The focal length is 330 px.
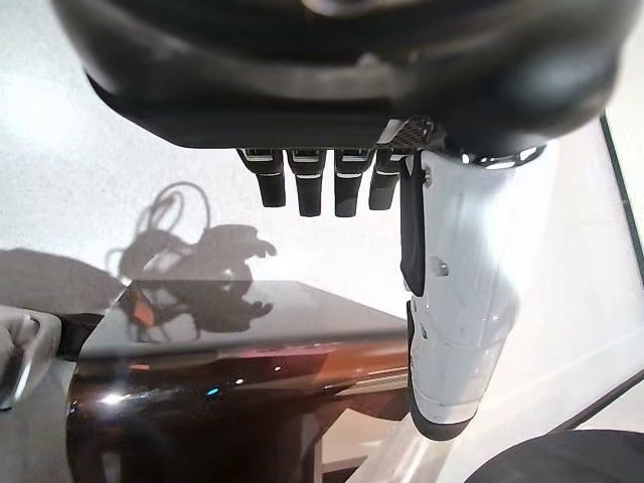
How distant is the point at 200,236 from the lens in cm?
56.2

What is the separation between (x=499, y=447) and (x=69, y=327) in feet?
3.03

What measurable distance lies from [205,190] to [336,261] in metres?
0.28

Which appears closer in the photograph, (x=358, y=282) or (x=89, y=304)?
(x=89, y=304)

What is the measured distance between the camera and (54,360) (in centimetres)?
45.6

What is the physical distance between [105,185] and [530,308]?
1068 millimetres

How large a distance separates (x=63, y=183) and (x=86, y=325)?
0.709ft

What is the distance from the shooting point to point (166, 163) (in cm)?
56.2

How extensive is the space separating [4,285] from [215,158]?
1.153 ft

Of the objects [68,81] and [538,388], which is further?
[538,388]

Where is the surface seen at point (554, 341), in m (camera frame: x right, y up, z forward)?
(0.663, -0.312, 0.968)

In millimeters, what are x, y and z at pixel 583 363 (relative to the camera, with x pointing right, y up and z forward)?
(785, -397, 1017)

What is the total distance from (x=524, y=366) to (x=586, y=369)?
30.6 cm

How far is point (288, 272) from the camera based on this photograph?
0.62 meters

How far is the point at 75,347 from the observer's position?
458 millimetres

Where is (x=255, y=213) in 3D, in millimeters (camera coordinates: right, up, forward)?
(-143, 42, 612)

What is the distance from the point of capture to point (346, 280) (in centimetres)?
67.0

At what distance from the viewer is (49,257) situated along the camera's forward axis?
18.56 inches

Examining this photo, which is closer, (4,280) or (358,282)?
(4,280)

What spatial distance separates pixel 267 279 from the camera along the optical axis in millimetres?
598

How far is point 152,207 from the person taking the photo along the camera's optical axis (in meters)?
0.54
